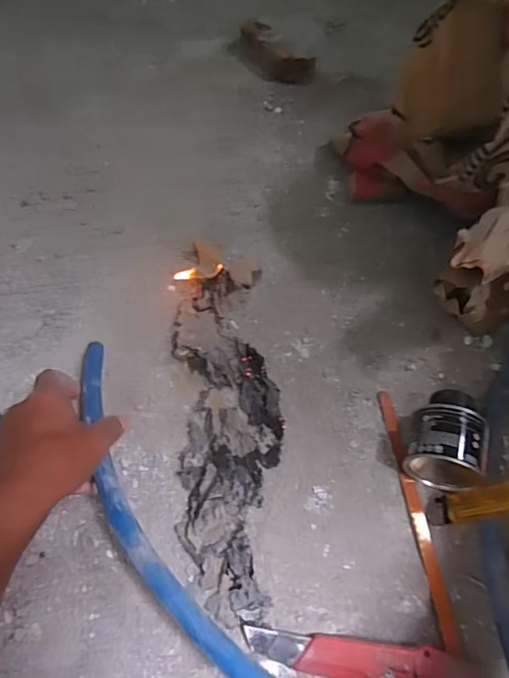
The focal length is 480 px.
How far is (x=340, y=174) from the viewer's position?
692mm

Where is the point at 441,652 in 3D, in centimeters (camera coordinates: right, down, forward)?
(14.0, 23.6, 36.1)

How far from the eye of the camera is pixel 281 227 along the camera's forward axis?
0.64 metres

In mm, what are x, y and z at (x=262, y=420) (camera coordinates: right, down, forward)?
(8, 81, 475)

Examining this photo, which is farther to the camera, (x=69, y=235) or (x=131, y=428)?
(x=69, y=235)

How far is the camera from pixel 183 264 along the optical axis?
1.946ft

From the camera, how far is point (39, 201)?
0.65m

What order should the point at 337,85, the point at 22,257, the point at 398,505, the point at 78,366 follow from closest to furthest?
the point at 398,505 → the point at 78,366 → the point at 22,257 → the point at 337,85

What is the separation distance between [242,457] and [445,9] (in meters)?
0.49

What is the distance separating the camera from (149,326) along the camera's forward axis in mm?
540

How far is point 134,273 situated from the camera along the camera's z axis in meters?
0.58

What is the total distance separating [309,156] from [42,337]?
1.493 feet

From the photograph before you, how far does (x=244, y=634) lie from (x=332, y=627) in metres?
0.07

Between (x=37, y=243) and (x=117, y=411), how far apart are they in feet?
0.86

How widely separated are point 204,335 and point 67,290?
0.17m

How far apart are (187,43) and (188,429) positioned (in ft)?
2.62

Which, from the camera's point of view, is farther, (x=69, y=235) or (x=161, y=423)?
(x=69, y=235)

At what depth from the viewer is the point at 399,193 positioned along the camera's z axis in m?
0.64

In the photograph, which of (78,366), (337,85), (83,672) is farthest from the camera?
(337,85)

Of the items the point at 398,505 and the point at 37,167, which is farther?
the point at 37,167

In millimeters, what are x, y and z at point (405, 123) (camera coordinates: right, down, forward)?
(173, -248, 552)

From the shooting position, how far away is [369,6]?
130.6cm

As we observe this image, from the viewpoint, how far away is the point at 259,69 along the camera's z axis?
0.84 m
